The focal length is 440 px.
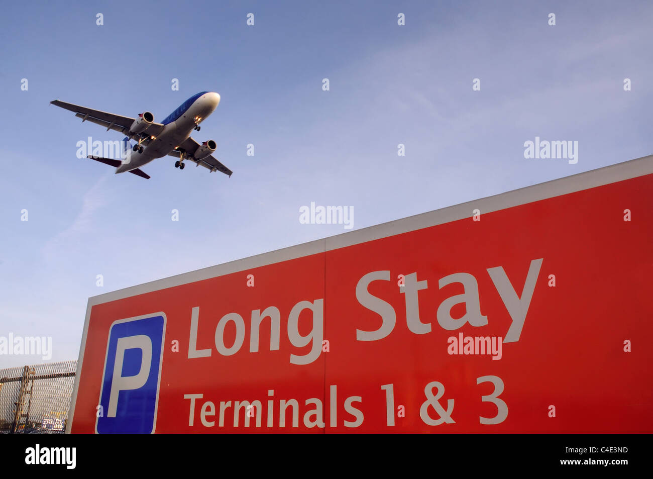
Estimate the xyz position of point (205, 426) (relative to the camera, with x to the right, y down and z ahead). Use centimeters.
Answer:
(-100, 154, 364)

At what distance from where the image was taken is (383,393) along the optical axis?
2785 millimetres

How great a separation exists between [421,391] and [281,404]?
1.12 metres

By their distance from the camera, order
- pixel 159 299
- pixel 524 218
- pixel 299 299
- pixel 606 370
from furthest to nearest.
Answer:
pixel 159 299 > pixel 299 299 > pixel 524 218 > pixel 606 370

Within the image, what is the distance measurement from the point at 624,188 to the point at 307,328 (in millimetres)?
2178

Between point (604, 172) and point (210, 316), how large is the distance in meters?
3.18

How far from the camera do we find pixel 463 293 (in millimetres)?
2643

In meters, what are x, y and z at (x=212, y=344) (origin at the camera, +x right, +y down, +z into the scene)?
(-1.00, 0.92, 3.87)

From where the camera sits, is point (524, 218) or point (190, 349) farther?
point (190, 349)

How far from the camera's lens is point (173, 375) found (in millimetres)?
4027

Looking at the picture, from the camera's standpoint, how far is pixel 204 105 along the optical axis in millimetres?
17609

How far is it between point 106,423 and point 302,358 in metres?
2.53

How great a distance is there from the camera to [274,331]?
3.49 m

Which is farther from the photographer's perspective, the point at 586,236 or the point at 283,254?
the point at 283,254

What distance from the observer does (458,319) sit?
103 inches

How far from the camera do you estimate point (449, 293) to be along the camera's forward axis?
8.84 ft

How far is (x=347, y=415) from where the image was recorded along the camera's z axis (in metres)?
2.89

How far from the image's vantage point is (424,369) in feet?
8.68

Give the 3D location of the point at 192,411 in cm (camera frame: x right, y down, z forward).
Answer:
(-114, 147, 377)

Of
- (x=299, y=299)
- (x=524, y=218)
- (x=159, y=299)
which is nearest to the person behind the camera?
(x=524, y=218)

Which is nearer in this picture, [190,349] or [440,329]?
[440,329]

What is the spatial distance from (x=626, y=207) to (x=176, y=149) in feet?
71.3

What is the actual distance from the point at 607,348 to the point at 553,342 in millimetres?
237
